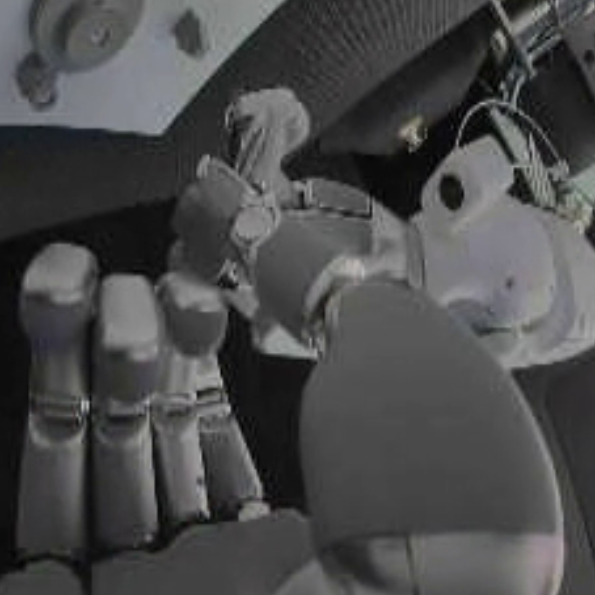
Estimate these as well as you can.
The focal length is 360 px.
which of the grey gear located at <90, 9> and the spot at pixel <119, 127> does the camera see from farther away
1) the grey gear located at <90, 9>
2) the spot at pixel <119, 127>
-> 2) the spot at pixel <119, 127>
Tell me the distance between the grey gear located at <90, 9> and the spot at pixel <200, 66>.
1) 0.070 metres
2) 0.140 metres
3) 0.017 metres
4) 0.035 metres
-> 2) 0.140 metres
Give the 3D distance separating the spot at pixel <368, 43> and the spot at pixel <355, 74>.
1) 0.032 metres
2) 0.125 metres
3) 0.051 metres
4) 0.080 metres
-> 4) 0.080 metres
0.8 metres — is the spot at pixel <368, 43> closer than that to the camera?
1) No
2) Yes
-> 2) Yes
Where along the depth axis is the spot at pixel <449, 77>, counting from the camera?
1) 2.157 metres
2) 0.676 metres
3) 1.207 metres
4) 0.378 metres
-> 3) 1.207 metres
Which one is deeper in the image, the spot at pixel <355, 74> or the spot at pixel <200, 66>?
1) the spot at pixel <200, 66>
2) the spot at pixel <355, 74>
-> 2) the spot at pixel <355, 74>
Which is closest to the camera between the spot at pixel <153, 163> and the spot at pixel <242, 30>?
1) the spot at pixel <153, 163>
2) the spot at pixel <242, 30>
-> 2) the spot at pixel <242, 30>
